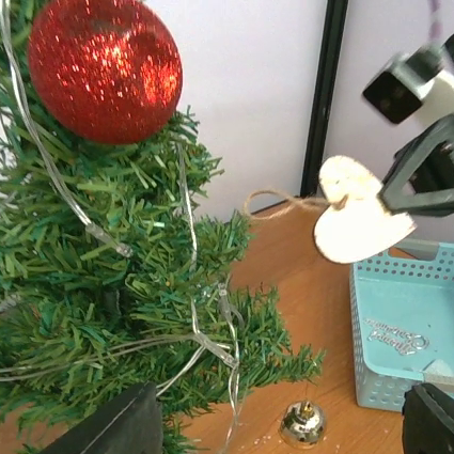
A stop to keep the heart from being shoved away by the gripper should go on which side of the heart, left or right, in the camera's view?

right

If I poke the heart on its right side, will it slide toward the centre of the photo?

yes

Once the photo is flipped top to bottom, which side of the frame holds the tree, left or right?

left

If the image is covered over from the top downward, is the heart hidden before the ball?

no

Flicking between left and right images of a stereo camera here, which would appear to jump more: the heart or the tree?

the tree

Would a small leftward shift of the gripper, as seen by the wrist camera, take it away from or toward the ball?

toward

